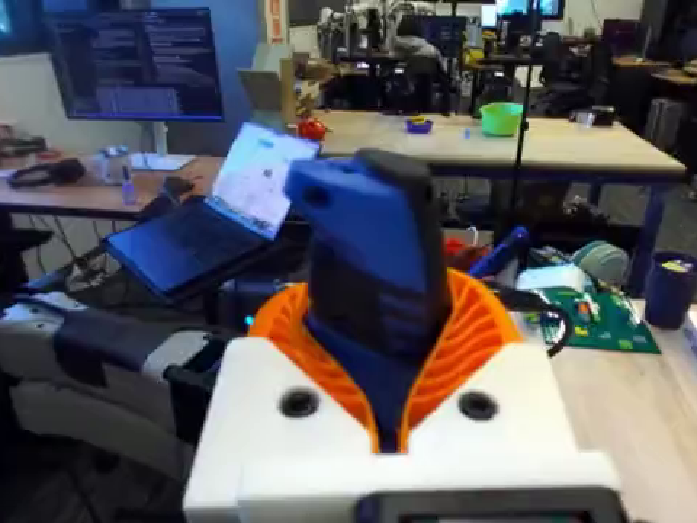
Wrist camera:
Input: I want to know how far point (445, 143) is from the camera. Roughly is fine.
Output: About 8 feet.
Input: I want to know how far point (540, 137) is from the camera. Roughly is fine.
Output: About 8 feet.
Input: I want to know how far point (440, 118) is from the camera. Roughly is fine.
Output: About 9 feet.
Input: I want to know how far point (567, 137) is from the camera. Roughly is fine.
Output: About 8 feet.
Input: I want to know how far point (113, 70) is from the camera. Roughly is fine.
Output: About 6 feet.
